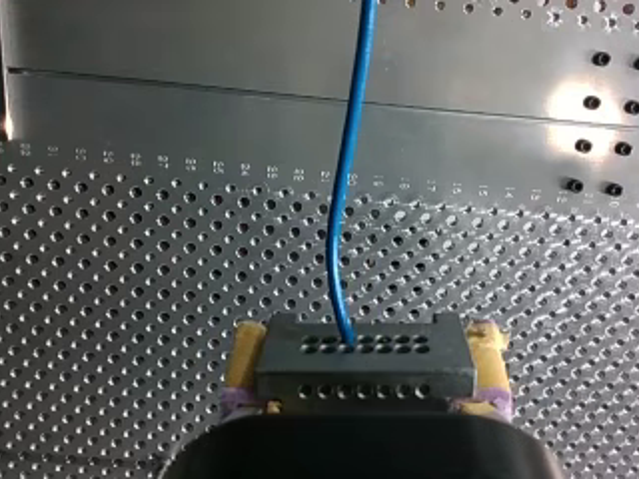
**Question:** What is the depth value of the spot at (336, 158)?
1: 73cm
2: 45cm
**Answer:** 2

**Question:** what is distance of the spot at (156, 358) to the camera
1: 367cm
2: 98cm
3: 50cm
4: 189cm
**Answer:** 3

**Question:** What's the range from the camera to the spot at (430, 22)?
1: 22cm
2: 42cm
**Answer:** 2

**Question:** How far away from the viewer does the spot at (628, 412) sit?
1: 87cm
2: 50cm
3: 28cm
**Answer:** 2

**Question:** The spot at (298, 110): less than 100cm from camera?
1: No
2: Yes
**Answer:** 2

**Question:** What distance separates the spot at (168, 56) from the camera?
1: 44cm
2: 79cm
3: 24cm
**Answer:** 1

